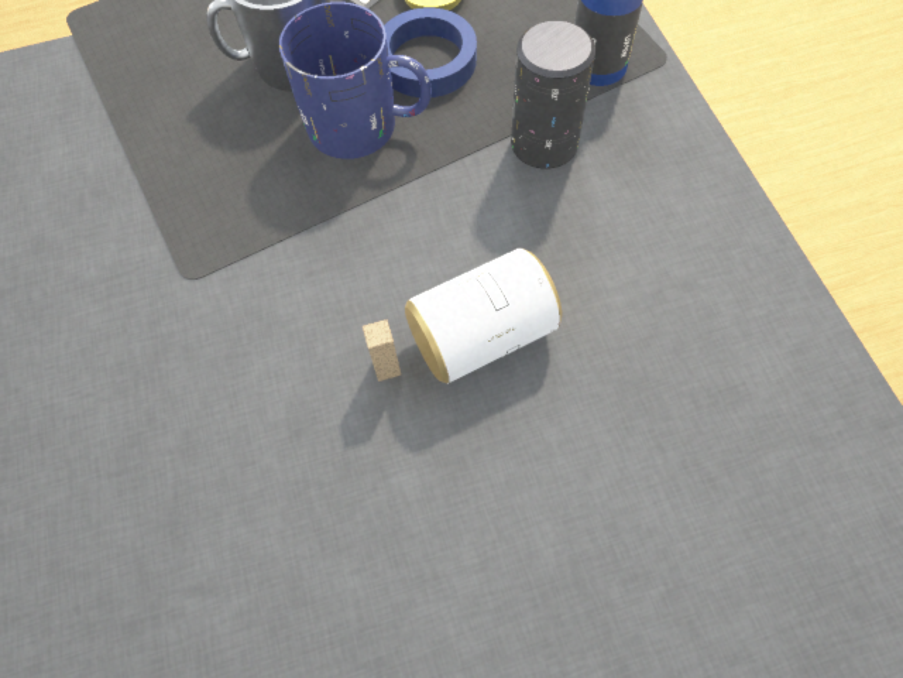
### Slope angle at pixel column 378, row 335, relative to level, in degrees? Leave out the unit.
0

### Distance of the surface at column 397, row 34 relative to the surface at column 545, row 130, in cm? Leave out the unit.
22.7

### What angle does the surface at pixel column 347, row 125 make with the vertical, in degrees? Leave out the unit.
2

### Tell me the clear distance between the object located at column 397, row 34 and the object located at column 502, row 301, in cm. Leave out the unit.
23.0

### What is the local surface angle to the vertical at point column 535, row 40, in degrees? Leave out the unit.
90

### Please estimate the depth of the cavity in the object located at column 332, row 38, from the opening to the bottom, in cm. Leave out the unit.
10.3

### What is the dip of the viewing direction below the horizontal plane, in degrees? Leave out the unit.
64

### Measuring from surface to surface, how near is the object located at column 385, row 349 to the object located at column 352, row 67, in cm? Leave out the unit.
21.6

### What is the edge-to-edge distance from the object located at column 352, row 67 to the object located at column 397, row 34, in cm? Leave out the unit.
1.7

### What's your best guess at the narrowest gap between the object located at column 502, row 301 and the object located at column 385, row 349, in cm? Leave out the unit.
1.9

